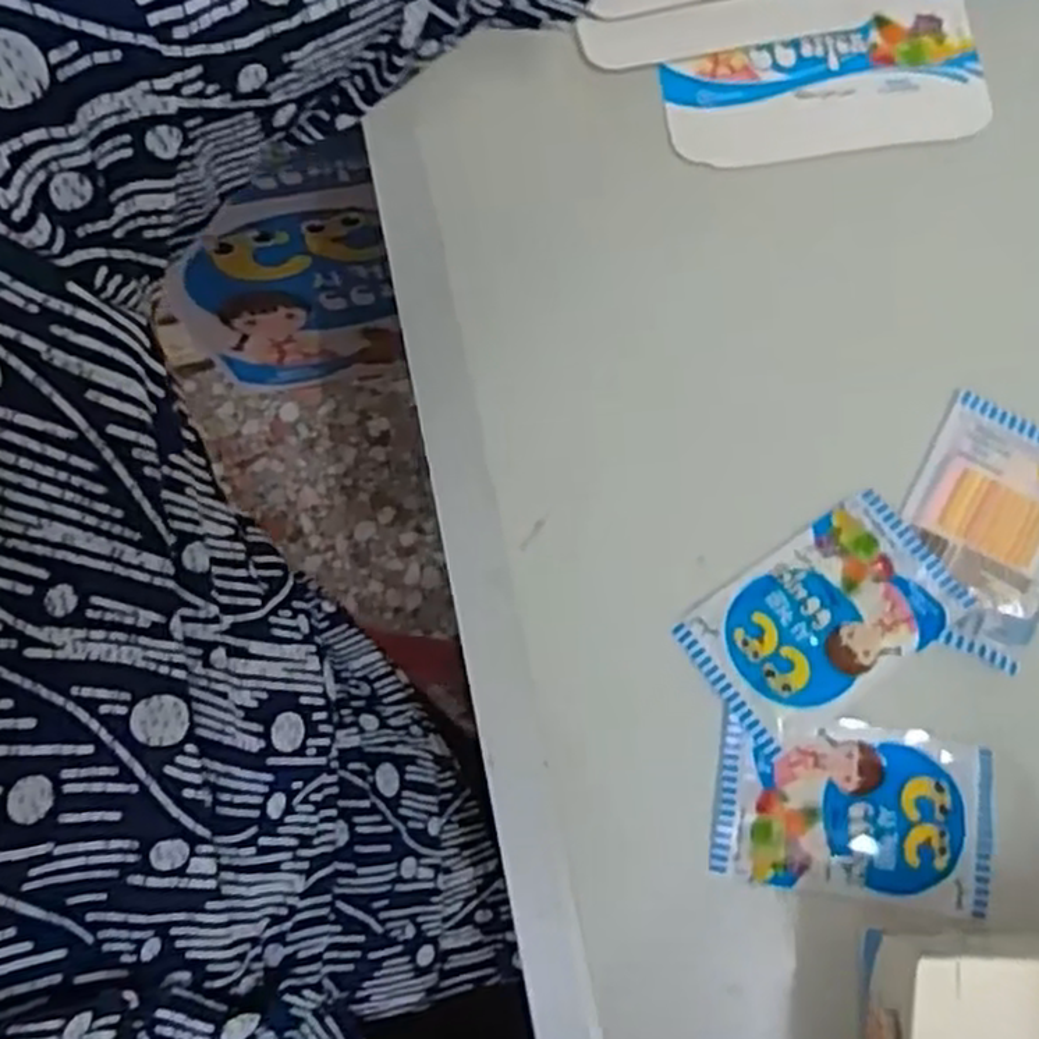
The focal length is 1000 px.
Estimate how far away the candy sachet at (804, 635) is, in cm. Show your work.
Edges: (718, 694), (924, 545)
Physical span ~ 10.2 cm
Apparent span = sqrt((924 - 718)**2 + (694 - 545)**2) = 254 px
Depth = focal length * physical span / apparent span = 1000 * 10.2 / 254 = 40.2 cm
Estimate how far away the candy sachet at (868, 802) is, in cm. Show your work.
Edges: (715, 788), (994, 833)
Physical span ~ 10.8 cm
Apparent span = sqrt((994 - 715)**2 + (833 - 788)**2) = 283 px
Depth = focal length * physical span / apparent span = 1000 * 10.8 / 283 = 38.2 cm
